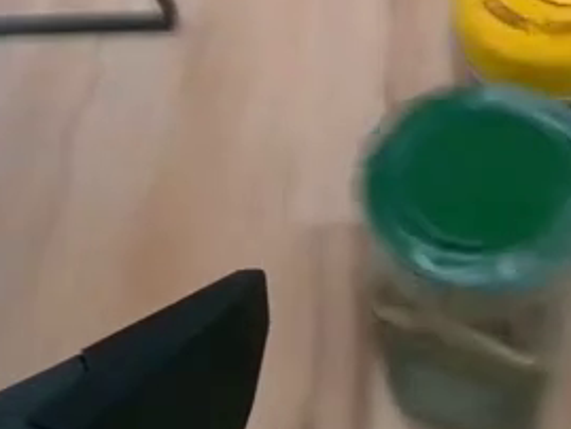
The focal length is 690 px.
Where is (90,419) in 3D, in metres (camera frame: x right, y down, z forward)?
(-0.017, 0.018, 0.066)

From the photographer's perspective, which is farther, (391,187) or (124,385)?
(391,187)

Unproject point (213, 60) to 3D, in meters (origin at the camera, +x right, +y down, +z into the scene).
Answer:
(-0.030, -0.067, 0.309)

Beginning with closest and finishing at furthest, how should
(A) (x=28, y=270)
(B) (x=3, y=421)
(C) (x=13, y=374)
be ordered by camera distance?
1. (B) (x=3, y=421)
2. (C) (x=13, y=374)
3. (A) (x=28, y=270)

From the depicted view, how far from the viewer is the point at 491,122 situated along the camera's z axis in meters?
0.122

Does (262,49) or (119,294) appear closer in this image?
(119,294)

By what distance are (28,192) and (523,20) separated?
0.217 m

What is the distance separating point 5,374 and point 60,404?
193 millimetres

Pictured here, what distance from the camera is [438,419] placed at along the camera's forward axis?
0.645ft

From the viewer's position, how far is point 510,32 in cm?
13.2

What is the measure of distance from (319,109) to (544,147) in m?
0.169

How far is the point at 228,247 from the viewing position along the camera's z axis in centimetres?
25.4

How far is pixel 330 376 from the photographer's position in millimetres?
217

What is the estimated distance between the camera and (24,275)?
0.268 m

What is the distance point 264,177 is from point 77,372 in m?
0.194

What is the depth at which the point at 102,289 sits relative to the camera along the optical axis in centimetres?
25.6

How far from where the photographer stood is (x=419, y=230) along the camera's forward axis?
0.115 m

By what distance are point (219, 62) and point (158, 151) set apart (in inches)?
2.00

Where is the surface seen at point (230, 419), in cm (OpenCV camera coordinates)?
(-0.7, 2.7, 9.6)

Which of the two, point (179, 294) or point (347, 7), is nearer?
point (179, 294)

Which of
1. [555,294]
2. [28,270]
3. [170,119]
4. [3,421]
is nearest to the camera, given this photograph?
[3,421]

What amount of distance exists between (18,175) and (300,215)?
11.9 cm

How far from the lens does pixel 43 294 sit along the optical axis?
0.261m
